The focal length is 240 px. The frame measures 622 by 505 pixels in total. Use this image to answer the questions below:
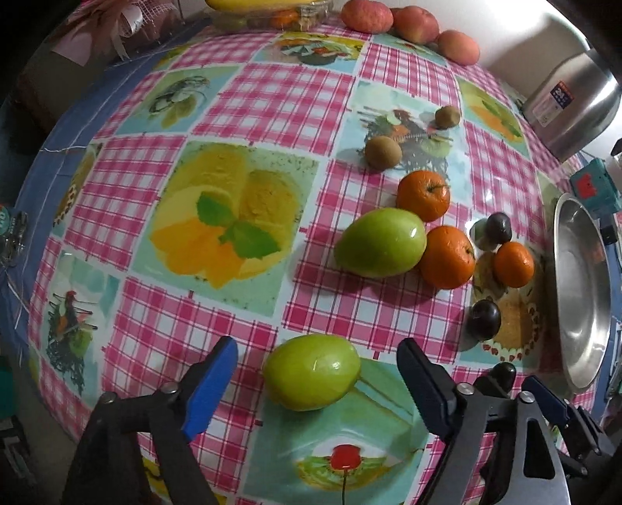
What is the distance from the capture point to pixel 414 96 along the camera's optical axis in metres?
0.183

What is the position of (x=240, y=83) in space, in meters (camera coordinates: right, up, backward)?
(-0.075, 0.192, -0.175)

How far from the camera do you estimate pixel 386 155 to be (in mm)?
145

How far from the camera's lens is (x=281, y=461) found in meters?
0.114

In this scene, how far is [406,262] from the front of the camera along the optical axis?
12.1 cm

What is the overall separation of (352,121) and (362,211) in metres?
0.089

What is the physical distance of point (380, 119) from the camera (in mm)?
173

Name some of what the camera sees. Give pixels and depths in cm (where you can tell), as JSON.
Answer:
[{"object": "steel kettle", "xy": [572, 104]}, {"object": "green fruit", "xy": [311, 373], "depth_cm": 10.1}]

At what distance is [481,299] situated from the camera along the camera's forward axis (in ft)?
0.490

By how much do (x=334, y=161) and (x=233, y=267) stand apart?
104 mm

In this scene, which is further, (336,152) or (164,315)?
(336,152)

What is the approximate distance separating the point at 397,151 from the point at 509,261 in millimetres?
114

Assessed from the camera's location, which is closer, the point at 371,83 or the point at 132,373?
the point at 132,373

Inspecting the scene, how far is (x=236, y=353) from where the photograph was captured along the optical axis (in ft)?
0.362

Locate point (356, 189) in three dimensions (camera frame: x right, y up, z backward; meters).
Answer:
(0.029, 0.059, -0.158)

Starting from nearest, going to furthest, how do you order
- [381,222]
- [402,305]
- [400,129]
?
[381,222] < [402,305] < [400,129]

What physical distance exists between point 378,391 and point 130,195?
0.786ft

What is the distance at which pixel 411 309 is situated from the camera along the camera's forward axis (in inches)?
5.70
